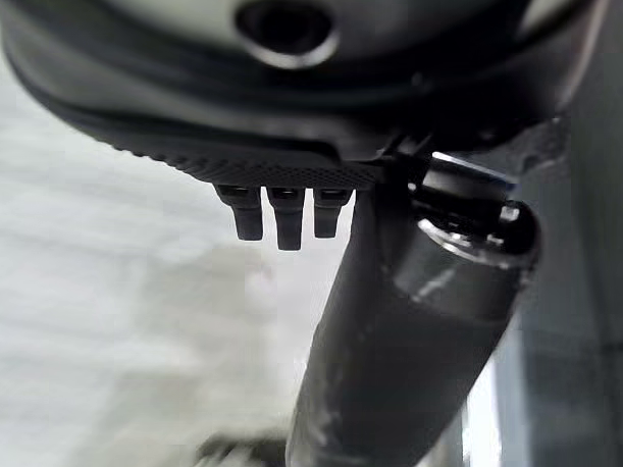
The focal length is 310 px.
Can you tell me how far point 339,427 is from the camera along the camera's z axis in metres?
0.10

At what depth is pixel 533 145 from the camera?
62 mm

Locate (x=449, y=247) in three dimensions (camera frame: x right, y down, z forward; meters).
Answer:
(0.030, 0.003, 0.067)

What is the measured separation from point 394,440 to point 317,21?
110 millimetres

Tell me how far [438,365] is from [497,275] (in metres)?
0.03

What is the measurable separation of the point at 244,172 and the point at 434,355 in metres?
0.07

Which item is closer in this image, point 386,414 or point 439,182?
point 439,182

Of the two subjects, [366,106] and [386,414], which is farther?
[386,414]

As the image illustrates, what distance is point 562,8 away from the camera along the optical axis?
39mm

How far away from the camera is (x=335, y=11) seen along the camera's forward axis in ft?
0.15

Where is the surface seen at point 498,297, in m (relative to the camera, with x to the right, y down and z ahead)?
(0.043, 0.015, 0.069)

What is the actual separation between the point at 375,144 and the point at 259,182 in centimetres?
3.4

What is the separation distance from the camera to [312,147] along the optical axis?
0.07 m

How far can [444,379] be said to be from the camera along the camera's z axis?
0.08 meters

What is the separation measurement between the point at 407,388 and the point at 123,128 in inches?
3.77

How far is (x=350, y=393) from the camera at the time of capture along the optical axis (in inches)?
3.71

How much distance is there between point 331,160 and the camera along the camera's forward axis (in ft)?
0.24

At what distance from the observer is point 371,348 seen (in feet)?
0.28

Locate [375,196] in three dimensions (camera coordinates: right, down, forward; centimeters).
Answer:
(1.7, -1.0, 8.1)

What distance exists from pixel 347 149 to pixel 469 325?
51 mm
